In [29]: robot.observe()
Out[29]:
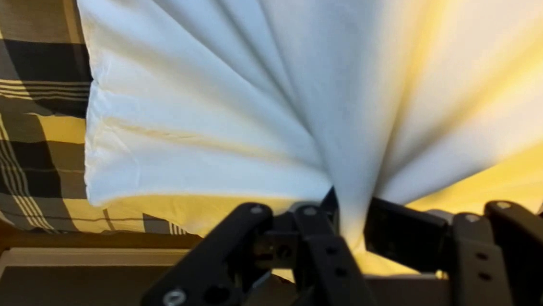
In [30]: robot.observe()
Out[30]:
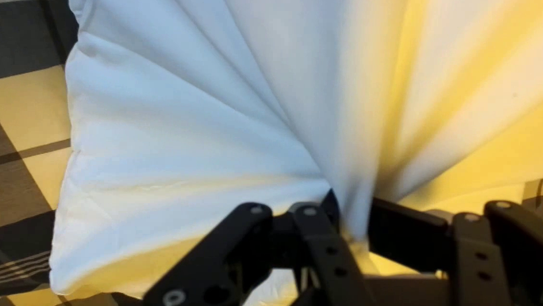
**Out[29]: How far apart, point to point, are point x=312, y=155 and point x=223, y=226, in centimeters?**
around 4.4 cm

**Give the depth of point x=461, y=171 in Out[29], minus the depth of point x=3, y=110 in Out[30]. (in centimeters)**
-22.2 cm

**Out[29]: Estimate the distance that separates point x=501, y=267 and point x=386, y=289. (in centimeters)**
around 2.8 cm

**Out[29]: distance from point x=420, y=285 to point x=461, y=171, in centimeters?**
around 5.0 cm

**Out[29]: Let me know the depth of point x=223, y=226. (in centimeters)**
around 11.7 cm

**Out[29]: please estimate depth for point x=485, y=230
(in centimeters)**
around 11.1 cm

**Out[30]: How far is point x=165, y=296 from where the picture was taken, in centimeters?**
around 8.6 cm

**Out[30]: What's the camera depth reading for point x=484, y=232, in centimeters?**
around 11.0 cm

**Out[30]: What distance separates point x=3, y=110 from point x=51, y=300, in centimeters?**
around 44.2 cm

